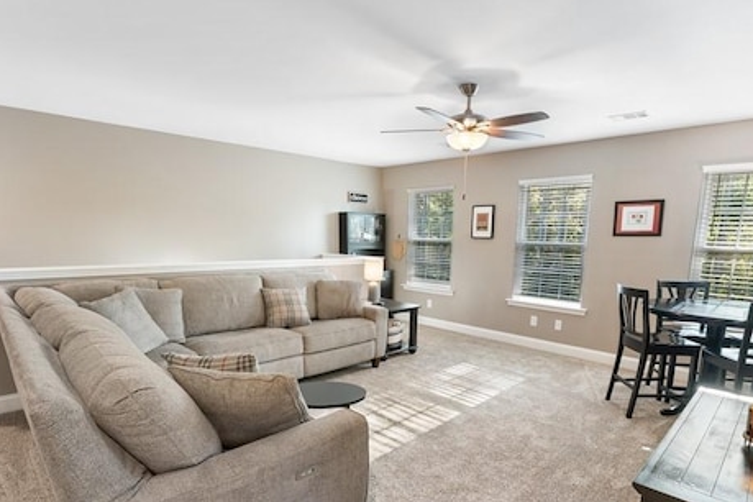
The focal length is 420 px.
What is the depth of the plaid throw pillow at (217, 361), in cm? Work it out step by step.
Edges: (165, 360), (258, 363)
Actual size ~ 37.4 cm
Size in the image = sqrt((258 - 165)**2 + (363 - 360)**2) = 93 px
Distance from the camera = focal length * actual size / size in the image = 420 * 37.4 / 93 = 168.9 cm
